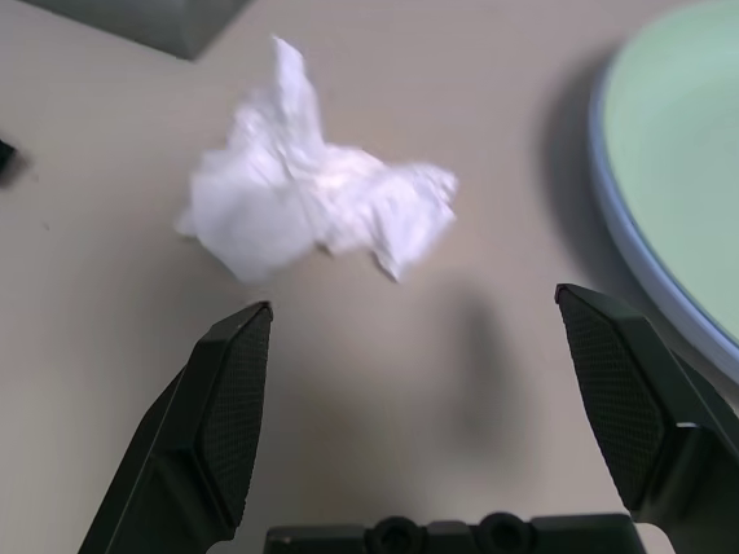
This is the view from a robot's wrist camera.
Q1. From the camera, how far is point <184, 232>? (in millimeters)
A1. around 165 mm

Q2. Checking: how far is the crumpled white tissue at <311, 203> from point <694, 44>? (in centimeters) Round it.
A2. around 18 cm

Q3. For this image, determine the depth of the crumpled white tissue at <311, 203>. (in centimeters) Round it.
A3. around 16 cm

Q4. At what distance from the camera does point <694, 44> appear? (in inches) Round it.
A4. around 8 in

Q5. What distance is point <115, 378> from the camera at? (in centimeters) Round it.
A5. around 14 cm

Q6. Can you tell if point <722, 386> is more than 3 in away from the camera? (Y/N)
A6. Y

